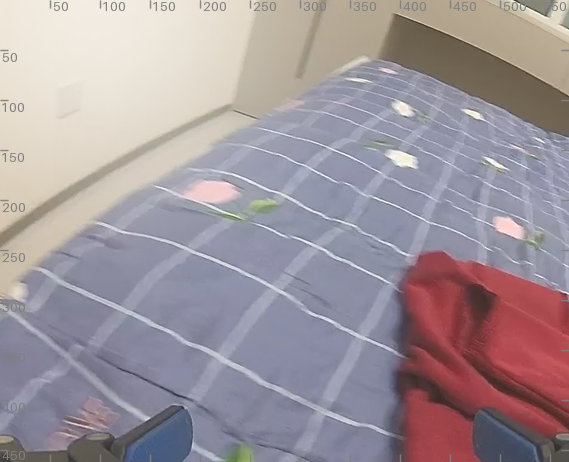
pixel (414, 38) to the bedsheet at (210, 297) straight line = 167.3 cm
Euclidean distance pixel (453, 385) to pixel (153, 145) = 144.2 cm
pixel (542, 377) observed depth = 25.6 cm
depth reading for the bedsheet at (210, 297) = 27.9 cm
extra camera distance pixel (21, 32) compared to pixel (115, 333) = 54.8 cm
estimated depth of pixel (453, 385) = 23.5 cm
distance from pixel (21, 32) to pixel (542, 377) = 109.1 cm
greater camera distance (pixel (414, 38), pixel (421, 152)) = Pixel (414, 38)
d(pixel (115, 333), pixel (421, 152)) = 49.9 cm
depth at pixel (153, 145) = 150.1 cm
